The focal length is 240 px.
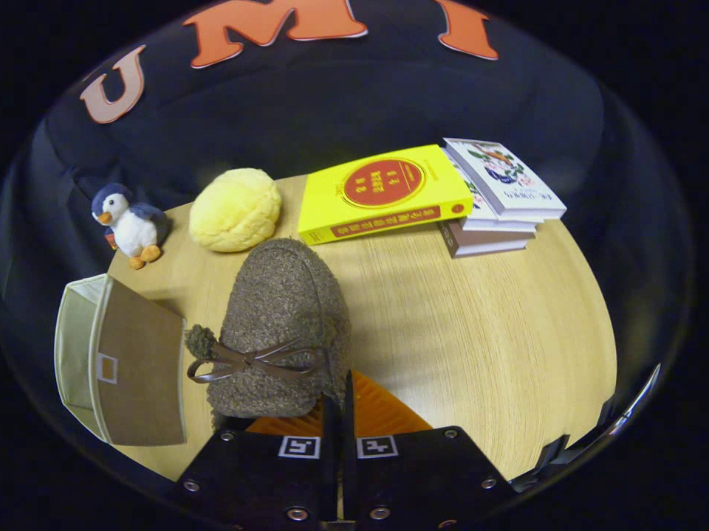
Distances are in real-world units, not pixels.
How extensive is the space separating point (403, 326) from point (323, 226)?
19.9 cm

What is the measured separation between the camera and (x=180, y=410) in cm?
22.9

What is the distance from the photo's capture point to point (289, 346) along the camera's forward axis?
0.370 ft

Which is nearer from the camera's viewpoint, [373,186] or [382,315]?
[382,315]

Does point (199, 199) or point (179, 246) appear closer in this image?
point (199, 199)

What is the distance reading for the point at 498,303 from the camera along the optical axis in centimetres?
29.8

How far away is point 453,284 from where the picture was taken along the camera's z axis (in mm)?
325

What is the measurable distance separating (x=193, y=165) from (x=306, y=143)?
341 millimetres

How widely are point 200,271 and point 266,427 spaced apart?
1.303ft

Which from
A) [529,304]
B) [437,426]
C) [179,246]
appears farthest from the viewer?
[179,246]

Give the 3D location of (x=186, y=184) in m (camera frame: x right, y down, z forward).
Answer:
(-0.511, -0.298, 0.577)

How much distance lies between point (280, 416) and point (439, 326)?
0.834ft

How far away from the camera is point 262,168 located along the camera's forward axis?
558 millimetres

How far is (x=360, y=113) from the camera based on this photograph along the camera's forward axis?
0.43 m

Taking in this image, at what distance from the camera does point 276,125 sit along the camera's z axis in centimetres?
44.8

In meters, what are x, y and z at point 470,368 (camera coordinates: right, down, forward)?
(0.149, 0.146, 0.254)

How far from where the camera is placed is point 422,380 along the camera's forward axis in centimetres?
25.6
